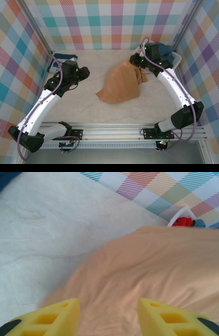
Depth estimate for the red tee at pixel (183, 222), please. I need it in m.
Answer:
Around 0.607 metres
Find the distance between the grey-blue tee at pixel (199, 223) and the camera. I need it in m.
Answer:
Around 0.620 metres
The surface at (142, 219) and the surface at (26, 295): which is further from the camera?
Answer:
The surface at (142, 219)
Checking: how far is the surface at (65, 196) from my camera right now? I need it in m.
Answer:
Around 0.438 metres
